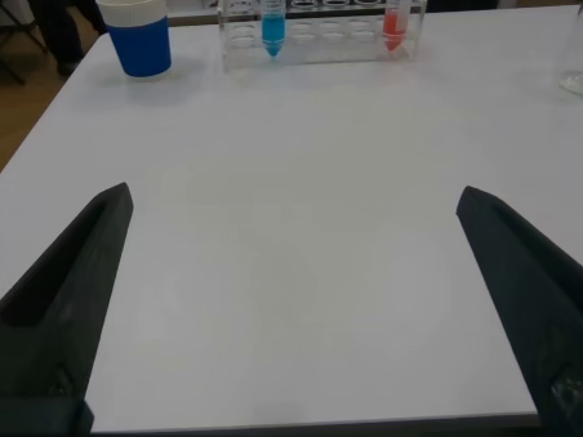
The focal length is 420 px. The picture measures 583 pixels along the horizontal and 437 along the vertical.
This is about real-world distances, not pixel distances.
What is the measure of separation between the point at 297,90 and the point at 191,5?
1.795 metres

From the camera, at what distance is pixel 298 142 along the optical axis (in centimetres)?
39.3

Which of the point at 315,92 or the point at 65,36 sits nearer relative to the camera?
the point at 315,92

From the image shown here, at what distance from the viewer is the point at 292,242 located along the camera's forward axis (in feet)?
0.990

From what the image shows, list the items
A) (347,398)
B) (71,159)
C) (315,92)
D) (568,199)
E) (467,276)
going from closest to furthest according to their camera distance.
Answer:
1. (347,398)
2. (467,276)
3. (568,199)
4. (71,159)
5. (315,92)

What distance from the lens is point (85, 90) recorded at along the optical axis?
47.3 centimetres

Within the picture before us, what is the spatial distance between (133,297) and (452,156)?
0.289 meters

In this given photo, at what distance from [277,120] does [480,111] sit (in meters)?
0.205

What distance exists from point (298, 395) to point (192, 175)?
0.208 m

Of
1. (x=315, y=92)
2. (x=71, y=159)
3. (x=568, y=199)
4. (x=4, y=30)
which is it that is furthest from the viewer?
(x=4, y=30)

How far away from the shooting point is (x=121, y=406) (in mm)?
216

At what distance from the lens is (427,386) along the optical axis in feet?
0.748

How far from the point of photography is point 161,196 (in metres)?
0.338

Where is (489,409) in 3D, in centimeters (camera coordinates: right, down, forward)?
(10.1, 9.8, 22.0)

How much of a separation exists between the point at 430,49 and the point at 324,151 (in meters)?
0.268

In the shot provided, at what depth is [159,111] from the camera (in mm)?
437

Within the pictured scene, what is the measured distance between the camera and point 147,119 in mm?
426

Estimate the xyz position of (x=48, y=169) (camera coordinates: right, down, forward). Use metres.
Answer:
(-0.223, -0.045, 0.365)

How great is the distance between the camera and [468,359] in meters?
0.240

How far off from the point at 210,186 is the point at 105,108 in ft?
0.629

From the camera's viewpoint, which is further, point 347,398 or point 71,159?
point 71,159

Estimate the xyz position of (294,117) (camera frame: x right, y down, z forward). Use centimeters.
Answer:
(0.3, -10.3, 42.7)

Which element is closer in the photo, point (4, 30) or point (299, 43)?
point (299, 43)
